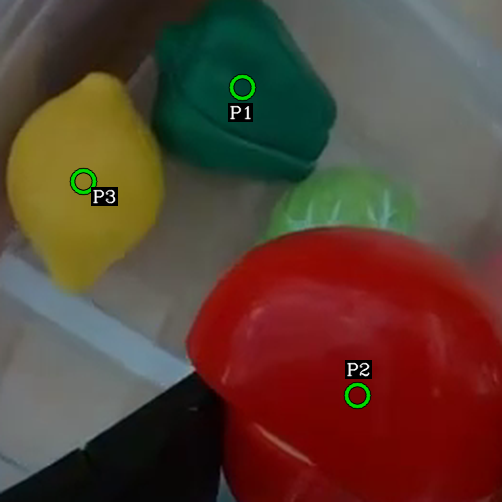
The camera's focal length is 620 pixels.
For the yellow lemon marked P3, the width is 4.4 cm.
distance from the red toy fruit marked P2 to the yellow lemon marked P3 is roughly 11.7 cm
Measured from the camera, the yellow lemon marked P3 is 16.7 cm away.
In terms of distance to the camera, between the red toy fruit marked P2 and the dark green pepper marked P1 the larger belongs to the dark green pepper.
